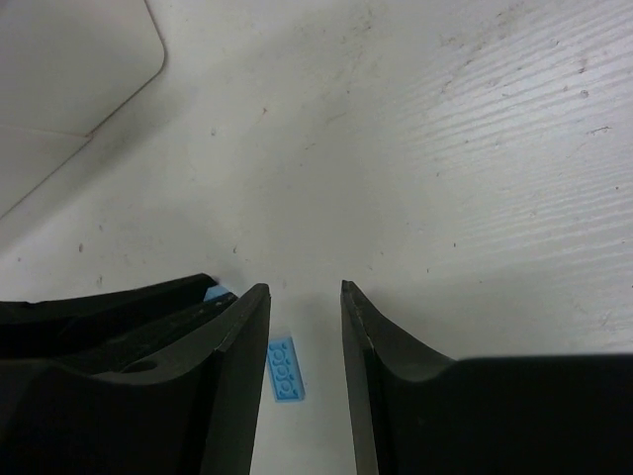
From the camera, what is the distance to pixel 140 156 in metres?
0.229

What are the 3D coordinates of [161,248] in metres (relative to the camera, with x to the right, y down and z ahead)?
(-0.091, 0.005, 0.227)

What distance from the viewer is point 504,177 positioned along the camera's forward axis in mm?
153

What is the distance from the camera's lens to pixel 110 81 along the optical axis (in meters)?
0.203

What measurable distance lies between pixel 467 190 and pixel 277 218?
89mm

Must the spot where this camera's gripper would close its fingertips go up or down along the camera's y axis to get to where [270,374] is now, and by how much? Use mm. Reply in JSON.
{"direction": "down", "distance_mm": 49}

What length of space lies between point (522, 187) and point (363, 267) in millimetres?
73

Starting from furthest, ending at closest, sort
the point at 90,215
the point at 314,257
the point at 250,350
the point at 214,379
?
the point at 90,215 → the point at 314,257 → the point at 250,350 → the point at 214,379

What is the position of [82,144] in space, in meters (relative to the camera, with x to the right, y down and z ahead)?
(-0.149, -0.060, 0.245)

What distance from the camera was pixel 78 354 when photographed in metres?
0.138

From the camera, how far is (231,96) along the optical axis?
0.659 feet

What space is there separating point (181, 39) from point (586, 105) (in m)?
0.196

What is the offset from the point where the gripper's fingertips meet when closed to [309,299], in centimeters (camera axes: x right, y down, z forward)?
(0.1, 0.9, 4.2)

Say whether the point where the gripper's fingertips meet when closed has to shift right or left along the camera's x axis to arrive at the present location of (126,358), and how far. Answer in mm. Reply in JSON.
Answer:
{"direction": "left", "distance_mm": 65}

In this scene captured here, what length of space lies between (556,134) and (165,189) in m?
0.193

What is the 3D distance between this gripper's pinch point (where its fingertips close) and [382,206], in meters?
0.054

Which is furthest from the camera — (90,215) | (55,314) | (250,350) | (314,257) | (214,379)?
(90,215)

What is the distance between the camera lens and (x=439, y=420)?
0.040m

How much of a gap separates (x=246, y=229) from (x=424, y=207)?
9.0cm

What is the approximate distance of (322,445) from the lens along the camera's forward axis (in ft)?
0.635

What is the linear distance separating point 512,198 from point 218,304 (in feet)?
0.448

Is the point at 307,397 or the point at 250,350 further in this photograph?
the point at 307,397

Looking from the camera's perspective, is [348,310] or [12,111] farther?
[12,111]

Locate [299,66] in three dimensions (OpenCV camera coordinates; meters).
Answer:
(-0.009, -0.082, 0.185)

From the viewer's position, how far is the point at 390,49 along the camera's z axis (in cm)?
16.7

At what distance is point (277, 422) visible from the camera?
20.3 cm
